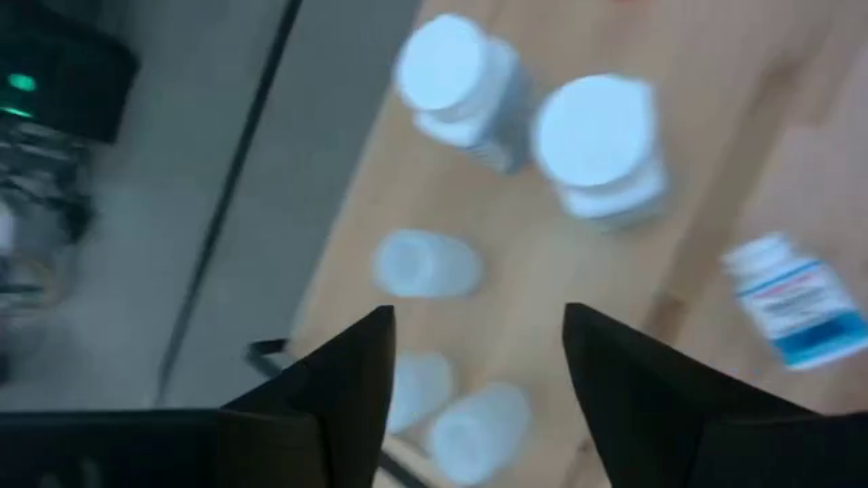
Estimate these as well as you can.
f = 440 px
To set a sponge in the same half of the image as the white cap near 594,126, should the robot put it in the left or right half?
A. right B. left

A

Suppose each object is pasted where the other one was. Is the white cap near 594,126 now to the left or right of the white bottle near 463,82?
A. left B. right

A

